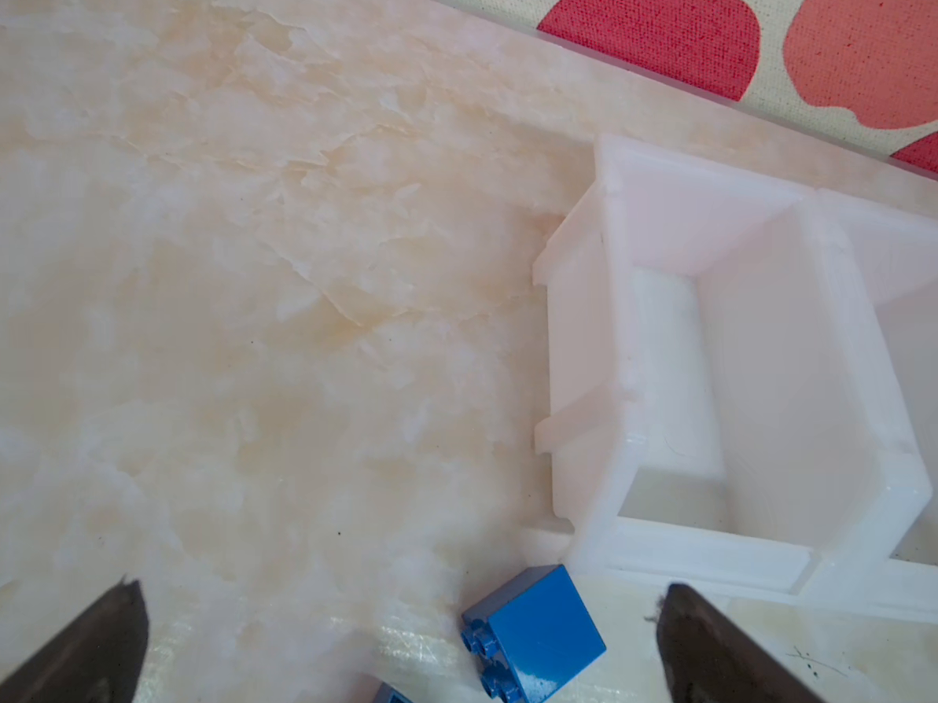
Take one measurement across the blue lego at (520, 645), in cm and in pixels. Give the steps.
Actual size ~ 5.0 cm
Endpoints: (480, 673), (583, 602)
Apparent size = sqrt((583 - 480)**2 + (673 - 602)**2) = 125 px
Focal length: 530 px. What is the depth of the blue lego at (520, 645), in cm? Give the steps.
Distance = focal length * actual size / apparent size = 530 * 5.0 / 125 = 21.2 cm
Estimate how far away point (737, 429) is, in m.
0.28
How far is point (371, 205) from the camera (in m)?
0.30
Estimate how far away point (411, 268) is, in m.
0.29
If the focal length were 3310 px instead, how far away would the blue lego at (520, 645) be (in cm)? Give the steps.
Distance = focal length * actual size / apparent size = 3310 * 5.0 / 125 = 132.4 cm
